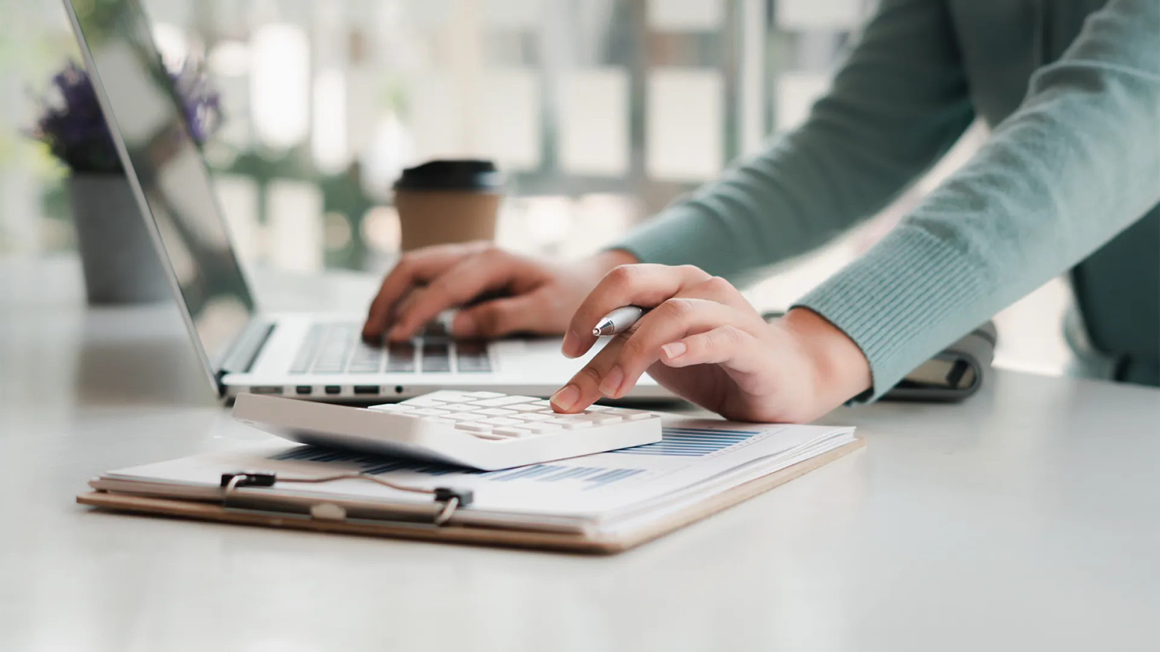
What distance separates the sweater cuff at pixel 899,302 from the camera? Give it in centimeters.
roughly 89.1 centimeters
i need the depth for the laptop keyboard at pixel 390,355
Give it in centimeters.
roughly 100.1 centimeters
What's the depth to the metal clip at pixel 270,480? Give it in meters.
roughly 0.656 meters
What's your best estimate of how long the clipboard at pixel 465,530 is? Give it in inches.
roughly 12.0 inches
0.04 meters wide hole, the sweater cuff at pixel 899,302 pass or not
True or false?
false
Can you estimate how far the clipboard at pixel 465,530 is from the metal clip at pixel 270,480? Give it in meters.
roughly 0.087 meters
